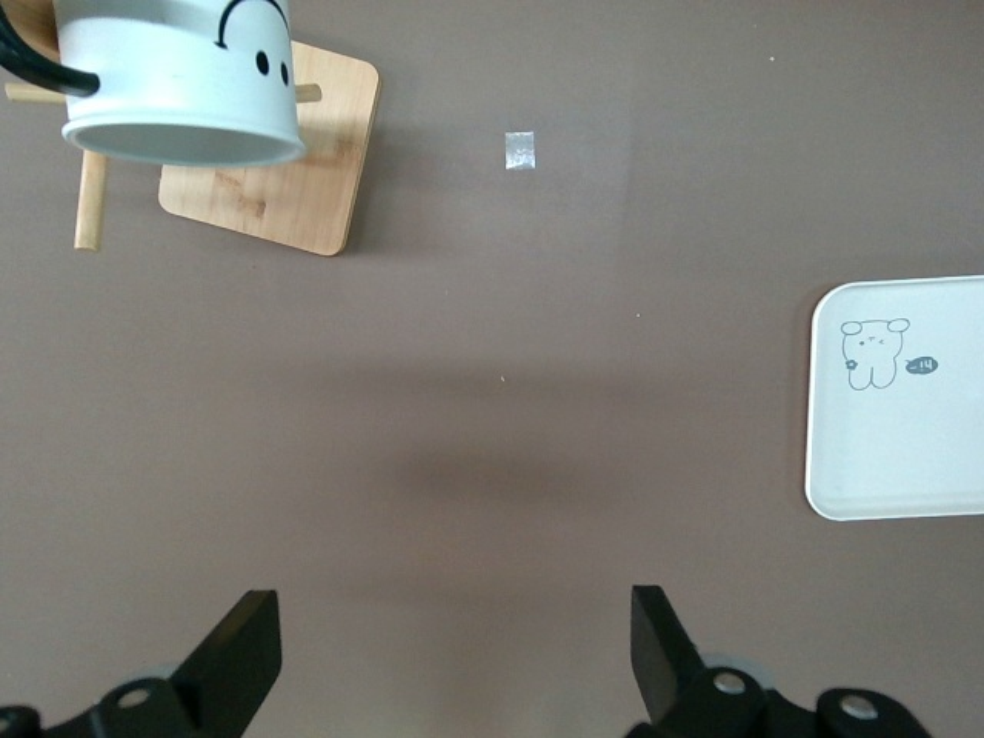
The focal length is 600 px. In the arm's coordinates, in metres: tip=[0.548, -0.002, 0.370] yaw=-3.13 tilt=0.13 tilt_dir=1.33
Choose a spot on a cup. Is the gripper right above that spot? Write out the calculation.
Cup: at (185, 77)
Where the gripper would land: (499, 354)
Gap right in the image ≈ -0.106 m
Gap up in the image ≈ 0.159 m
Image right, in the arm's axes = (cos(yaw), sin(yaw)) = (cos(-3.13), sin(-3.13)) = (-1.000, -0.012)
Image up, in the arm's axes = (-sin(yaw), cos(yaw)) = (0.012, -1.000)
Move = gap right × image right + gap up × image up = -0.106 × (-1.000, -0.012) + 0.159 × (0.012, -1.000) = (0.108, -0.158) m
Goal = tip + move = (0.548, -0.002) + (0.108, -0.158) = (0.656, -0.160) m
Distance to move = √(0.108² + (-0.158)²) = 0.191 m
Lined up (within 0.02 m)? 0.191 ≥ 0.02, so no
